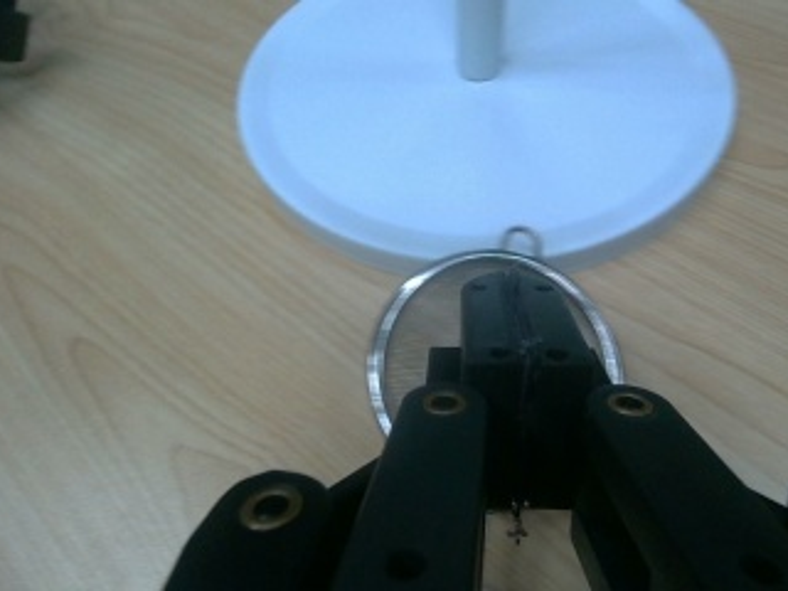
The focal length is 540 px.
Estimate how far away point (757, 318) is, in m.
0.174
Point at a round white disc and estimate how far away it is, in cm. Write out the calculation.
Pixel: (486, 121)
Endpoints: (240, 134), (730, 134)
Size in pixels = 730 − 240 = 490 px
Physical size ≈ 19.1 cm
Distance from the camera = focal length × physical size / size in pixels = 540 × 19.1 / 490 = 21.0 cm
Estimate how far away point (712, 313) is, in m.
0.175
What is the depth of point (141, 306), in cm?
18.7
